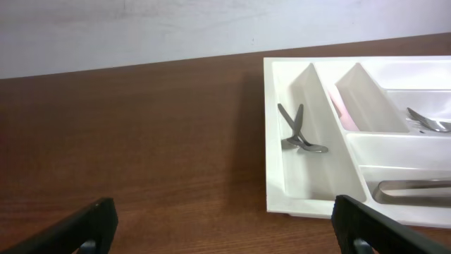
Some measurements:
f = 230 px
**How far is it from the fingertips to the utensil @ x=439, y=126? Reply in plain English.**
Looks like 405 mm.

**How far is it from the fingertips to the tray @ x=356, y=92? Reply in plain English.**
Looks like 400 mm.

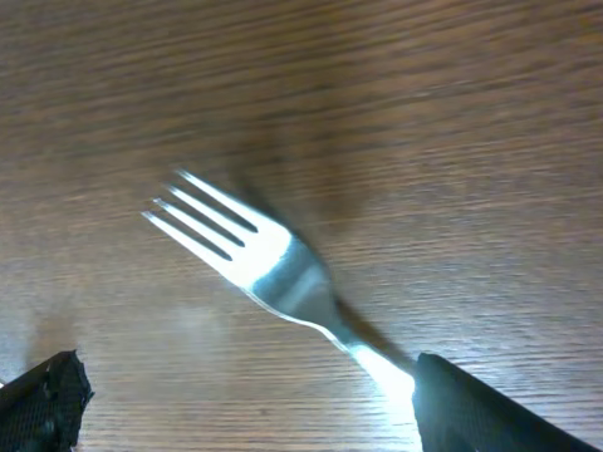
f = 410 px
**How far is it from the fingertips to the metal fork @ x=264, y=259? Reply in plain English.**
Looks like 51 mm.

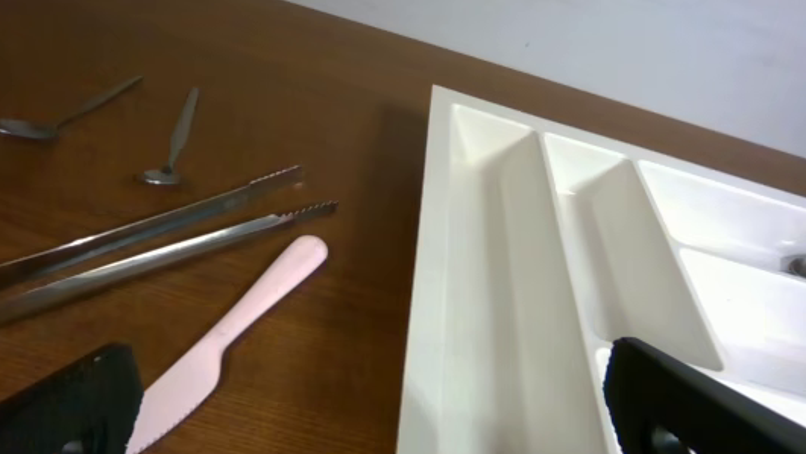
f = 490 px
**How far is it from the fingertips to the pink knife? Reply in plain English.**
Looks like 165 mm.

